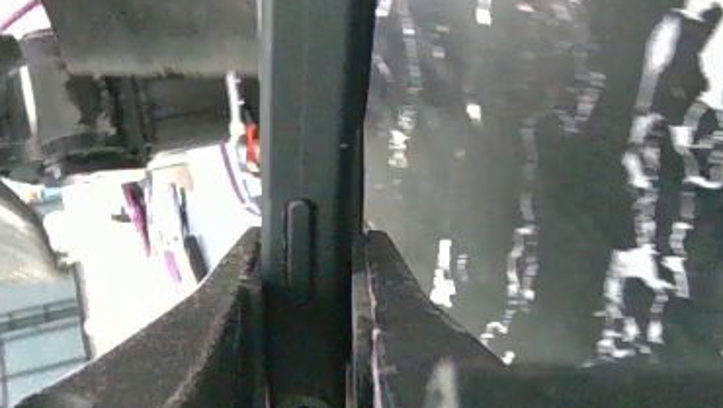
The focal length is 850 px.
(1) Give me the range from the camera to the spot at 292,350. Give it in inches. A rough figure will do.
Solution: 5 inches
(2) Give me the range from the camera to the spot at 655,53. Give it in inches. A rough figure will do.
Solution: 6 inches
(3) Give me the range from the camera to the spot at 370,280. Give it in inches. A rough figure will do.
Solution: 5 inches
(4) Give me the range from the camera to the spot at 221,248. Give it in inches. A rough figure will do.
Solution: 29 inches
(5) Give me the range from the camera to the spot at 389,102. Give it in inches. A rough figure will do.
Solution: 12 inches
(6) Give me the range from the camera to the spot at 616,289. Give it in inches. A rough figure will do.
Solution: 8 inches
